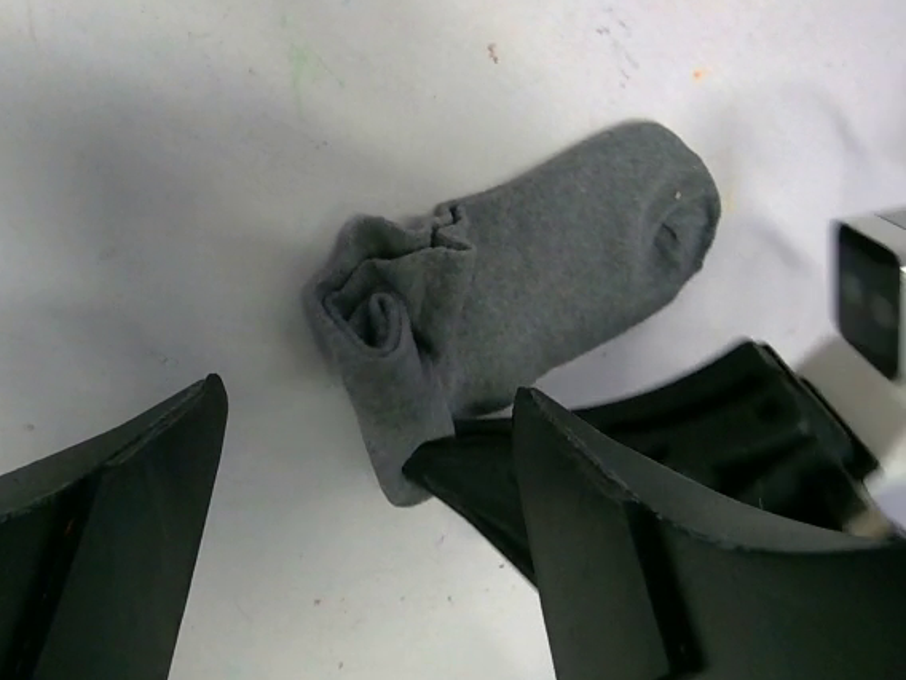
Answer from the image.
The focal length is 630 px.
How far must the jaws travel forward to reach the level of the dark grey sock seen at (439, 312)?
[a] 5.2 cm
[b] 31.4 cm
[c] 17.2 cm
[d] 9.4 cm
[a]
Does the end effector have to travel left to line up with the dark grey sock?
[a] No
[b] Yes
[a]
